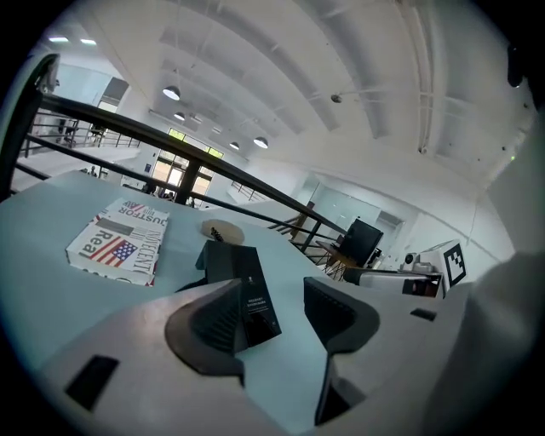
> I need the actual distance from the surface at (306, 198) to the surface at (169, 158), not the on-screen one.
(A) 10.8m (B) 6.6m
(B)
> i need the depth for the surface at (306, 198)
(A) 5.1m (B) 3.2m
(A)
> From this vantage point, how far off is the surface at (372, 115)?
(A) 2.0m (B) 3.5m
(A)
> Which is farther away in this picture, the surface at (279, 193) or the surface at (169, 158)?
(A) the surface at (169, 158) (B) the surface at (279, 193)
(A)
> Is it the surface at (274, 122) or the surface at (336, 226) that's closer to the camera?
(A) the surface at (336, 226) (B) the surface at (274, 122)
(A)
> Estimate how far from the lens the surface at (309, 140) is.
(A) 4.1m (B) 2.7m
(A)
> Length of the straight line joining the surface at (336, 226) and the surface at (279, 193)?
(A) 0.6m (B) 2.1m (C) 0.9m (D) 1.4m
(D)
